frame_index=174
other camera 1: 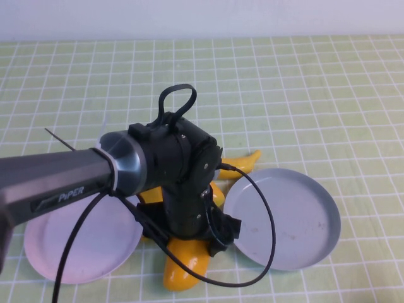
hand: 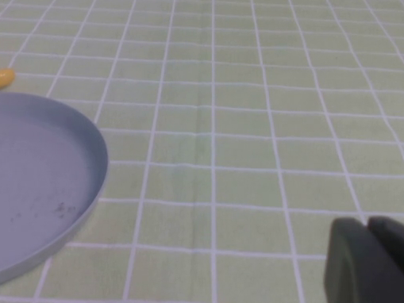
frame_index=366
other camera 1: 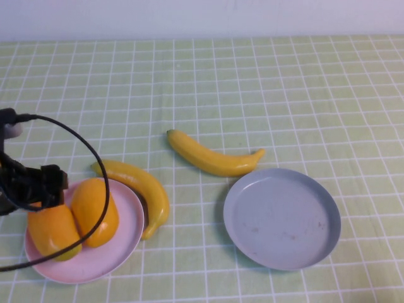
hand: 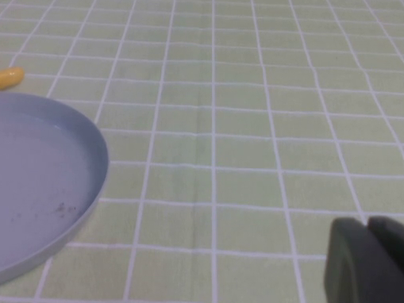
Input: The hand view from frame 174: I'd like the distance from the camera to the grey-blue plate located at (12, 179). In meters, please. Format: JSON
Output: {"value_m": 0.342}
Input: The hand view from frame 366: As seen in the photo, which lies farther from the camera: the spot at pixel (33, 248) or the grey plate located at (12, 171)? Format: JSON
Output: {"value": "grey plate located at (12, 171)"}
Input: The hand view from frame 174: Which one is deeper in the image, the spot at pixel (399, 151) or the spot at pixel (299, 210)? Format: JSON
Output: {"value": "spot at pixel (399, 151)"}
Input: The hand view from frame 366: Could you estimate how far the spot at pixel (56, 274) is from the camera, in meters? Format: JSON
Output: {"value_m": 0.283}
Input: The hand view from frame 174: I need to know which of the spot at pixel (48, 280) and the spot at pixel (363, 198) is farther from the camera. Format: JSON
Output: {"value": "spot at pixel (363, 198)"}
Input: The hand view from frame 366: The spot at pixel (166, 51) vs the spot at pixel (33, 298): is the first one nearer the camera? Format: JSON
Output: {"value": false}
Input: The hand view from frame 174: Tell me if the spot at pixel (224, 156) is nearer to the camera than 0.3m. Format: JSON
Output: {"value": false}
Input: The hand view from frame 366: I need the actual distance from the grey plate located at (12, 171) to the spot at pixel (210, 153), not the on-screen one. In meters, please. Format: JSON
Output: {"value_m": 0.152}
